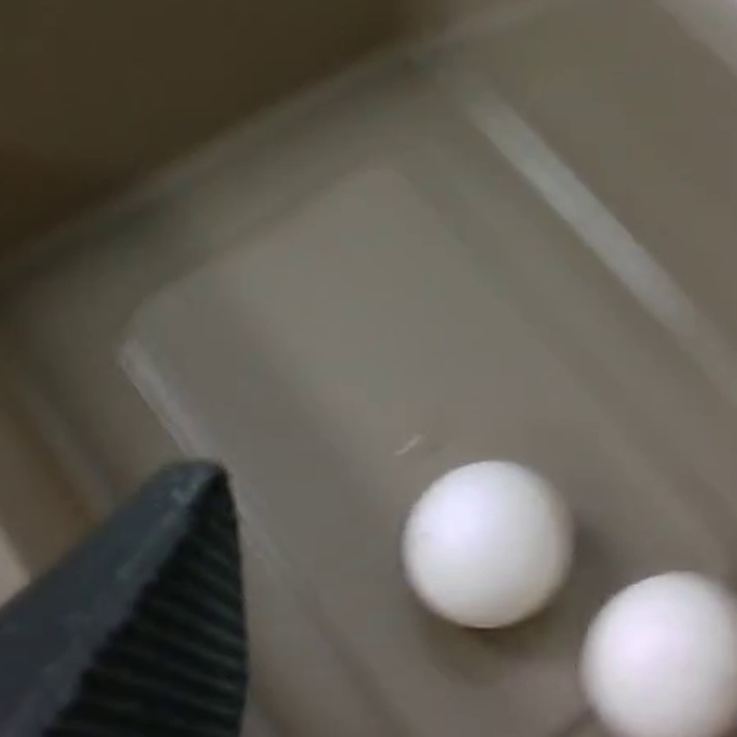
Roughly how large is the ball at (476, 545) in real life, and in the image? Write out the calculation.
Physical span: about 4.1 cm
Edge pixels: (403, 545), (570, 545)
Apparent span = 570 - 403 = 167 px
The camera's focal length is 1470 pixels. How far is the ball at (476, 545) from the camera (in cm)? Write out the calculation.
Distance = focal length * physical span / apparent span = 1470 * 4.1 / 167 = 36.1 cm
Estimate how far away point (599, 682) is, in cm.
34.1
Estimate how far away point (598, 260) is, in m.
0.435
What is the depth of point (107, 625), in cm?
8.9
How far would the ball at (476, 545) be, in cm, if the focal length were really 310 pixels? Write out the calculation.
Distance = focal length * physical span / apparent span = 310 * 4.1 / 167 = 7.6 cm
